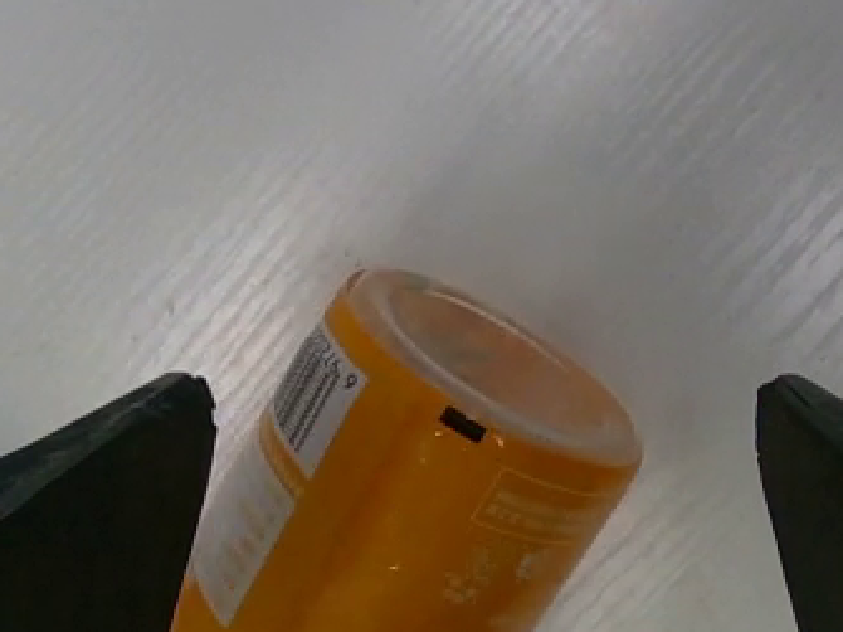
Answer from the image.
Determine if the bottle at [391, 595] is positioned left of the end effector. yes
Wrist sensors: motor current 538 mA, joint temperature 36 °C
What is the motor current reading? 538 mA
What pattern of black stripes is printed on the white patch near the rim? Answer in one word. Barcode
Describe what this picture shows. An orange cylindrical container with a clear end and a printed label lies on a pale, streaked surface between two dark gripper fingers.
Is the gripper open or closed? It is open.
